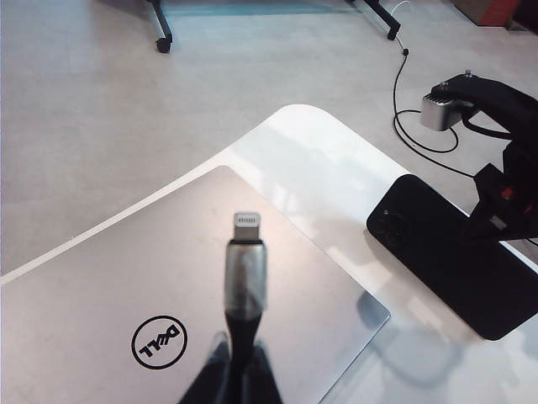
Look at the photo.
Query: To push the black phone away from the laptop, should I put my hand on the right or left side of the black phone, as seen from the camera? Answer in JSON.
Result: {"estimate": "left"}
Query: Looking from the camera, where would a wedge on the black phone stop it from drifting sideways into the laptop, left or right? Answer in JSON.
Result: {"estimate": "left"}
